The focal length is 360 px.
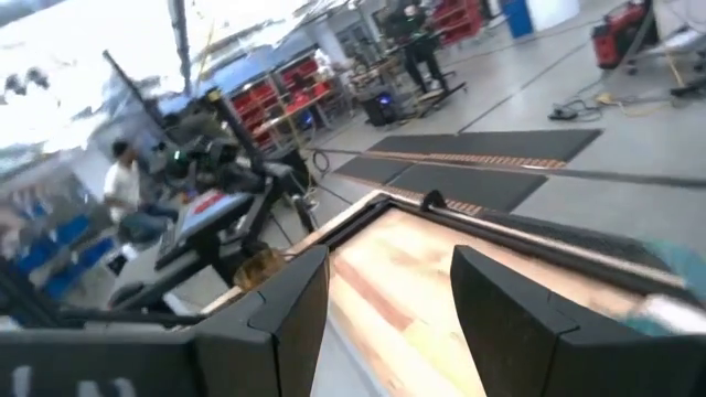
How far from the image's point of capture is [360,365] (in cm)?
52.6

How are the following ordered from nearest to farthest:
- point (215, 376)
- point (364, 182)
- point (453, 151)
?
point (215, 376), point (453, 151), point (364, 182)

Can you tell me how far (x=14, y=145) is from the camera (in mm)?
3859

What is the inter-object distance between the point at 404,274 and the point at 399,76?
15.966ft

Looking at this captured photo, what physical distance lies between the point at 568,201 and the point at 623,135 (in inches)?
28.53

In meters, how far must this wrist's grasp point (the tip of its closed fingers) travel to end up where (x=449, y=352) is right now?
0.434

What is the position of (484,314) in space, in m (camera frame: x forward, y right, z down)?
(0.082, 0.029, 0.026)

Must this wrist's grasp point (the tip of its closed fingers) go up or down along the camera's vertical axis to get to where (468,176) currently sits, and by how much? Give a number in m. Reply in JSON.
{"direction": "up", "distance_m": 0.207}

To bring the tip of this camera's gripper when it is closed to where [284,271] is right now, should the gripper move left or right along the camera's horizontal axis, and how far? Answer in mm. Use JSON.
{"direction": "left", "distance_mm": 28}

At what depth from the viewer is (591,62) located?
141.43 inches

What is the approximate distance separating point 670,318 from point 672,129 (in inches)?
91.59

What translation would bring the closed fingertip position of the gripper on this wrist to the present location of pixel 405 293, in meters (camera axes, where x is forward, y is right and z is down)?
(0.533, 0.073, 0.150)

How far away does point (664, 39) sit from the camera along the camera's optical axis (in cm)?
274.2

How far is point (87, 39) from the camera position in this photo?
151.81 inches

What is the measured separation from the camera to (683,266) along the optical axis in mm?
433

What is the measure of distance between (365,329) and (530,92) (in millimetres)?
3891

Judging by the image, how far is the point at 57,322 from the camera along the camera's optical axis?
2.309ft

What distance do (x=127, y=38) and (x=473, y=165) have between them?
4067 mm

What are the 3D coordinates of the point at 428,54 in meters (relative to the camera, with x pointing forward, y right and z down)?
(4.694, 0.920, -1.938)

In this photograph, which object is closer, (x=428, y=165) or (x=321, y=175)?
(x=428, y=165)

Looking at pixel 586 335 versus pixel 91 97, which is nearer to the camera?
pixel 586 335

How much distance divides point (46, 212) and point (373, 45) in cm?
478.4

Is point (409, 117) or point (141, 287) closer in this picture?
point (141, 287)

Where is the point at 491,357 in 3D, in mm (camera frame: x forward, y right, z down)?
(79, 30, 35)

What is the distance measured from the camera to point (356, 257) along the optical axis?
0.854 metres

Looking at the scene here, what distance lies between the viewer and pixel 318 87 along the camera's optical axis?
5.452m

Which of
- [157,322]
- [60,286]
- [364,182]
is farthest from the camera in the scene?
[60,286]
